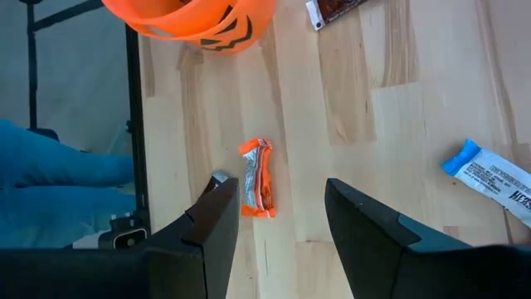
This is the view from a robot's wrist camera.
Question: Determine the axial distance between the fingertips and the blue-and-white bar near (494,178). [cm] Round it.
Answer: Looks like 9 cm.

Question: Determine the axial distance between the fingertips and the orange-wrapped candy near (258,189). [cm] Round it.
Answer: Looks like 14 cm.

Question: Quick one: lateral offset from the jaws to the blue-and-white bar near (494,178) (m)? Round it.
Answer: It's 0.17 m to the right.

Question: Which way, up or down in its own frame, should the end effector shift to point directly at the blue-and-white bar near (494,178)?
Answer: The gripper should go down.

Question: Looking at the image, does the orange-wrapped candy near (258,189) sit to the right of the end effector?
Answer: No

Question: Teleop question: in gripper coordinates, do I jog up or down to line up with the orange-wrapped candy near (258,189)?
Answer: It's down.

